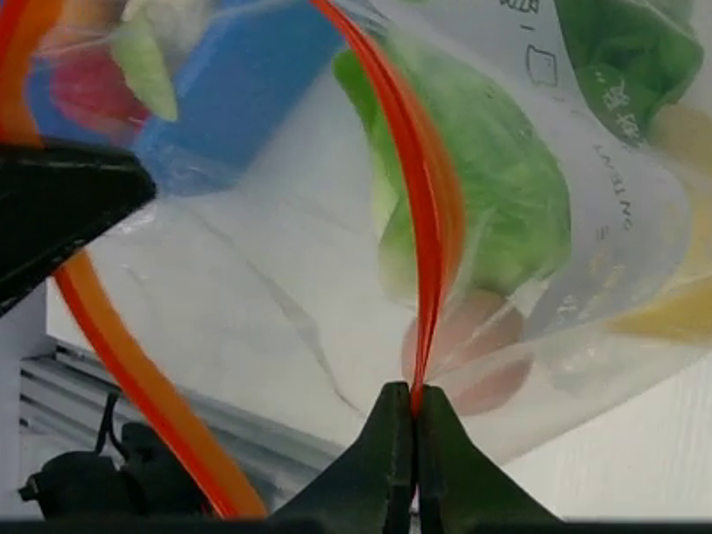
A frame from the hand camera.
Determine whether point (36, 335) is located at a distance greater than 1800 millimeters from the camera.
No.
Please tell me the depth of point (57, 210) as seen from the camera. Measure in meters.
0.207 meters.
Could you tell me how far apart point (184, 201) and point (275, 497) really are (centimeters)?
26.9 centimeters.
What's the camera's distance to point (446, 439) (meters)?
0.108 meters.
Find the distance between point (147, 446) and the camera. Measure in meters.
0.655 meters.
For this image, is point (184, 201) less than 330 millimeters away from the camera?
No.
